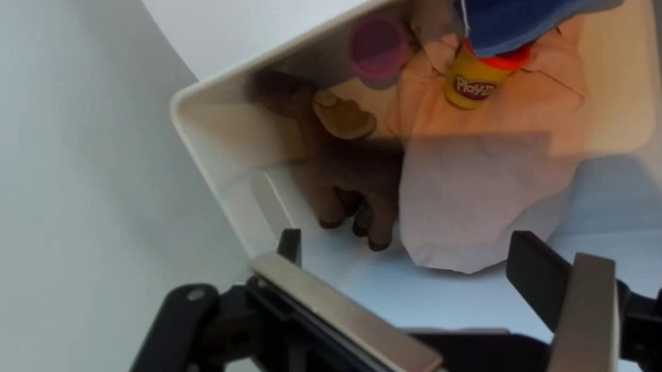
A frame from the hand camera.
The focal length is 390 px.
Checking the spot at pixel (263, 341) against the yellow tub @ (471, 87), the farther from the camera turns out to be the yellow tub @ (471, 87).
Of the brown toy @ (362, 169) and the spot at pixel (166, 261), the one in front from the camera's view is the brown toy @ (362, 169).
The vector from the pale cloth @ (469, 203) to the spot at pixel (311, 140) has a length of 16.3 cm.
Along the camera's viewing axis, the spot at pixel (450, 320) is 37.6 cm out.
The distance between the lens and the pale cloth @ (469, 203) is 34.8 cm.
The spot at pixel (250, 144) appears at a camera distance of 38.3 cm.
